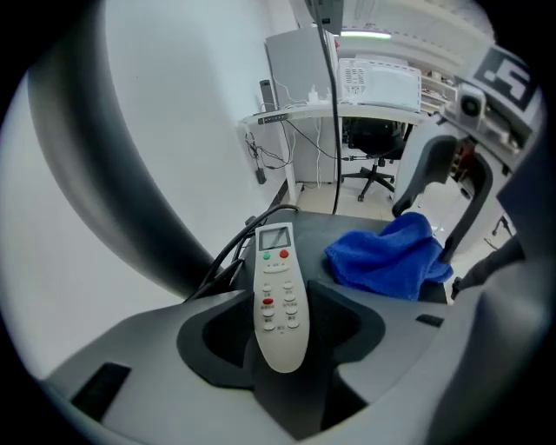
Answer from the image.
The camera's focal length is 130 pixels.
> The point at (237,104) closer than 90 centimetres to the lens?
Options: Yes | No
Yes
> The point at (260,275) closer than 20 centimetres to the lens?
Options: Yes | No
Yes
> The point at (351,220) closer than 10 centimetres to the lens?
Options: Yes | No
No
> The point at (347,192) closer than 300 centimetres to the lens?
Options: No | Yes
Yes
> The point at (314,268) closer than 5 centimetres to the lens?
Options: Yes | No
No
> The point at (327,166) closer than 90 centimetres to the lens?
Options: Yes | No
No
